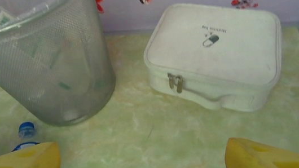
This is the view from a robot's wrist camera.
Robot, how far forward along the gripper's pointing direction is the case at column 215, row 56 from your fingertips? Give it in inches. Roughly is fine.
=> Around 13 inches to go.
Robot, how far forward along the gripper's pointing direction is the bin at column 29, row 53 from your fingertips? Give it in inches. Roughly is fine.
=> Around 8 inches to go.
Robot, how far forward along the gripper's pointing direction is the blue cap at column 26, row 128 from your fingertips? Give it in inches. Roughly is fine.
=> Around 11 inches to go.
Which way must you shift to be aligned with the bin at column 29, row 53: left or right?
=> Pretty sure it's left.
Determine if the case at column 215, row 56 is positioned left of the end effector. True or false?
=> False.
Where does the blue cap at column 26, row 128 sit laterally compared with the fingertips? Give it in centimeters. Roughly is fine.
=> 24 centimeters left, approximately.
